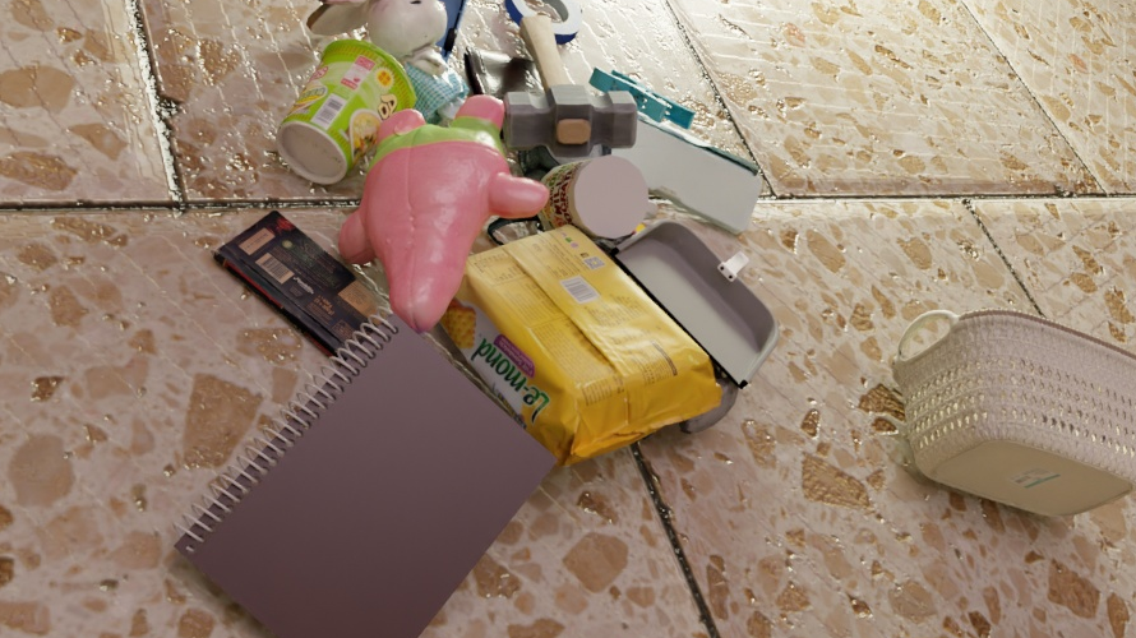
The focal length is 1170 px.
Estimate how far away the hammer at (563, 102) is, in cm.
117.4
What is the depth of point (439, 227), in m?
0.919
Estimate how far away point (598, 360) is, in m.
0.933
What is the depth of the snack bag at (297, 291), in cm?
95.8
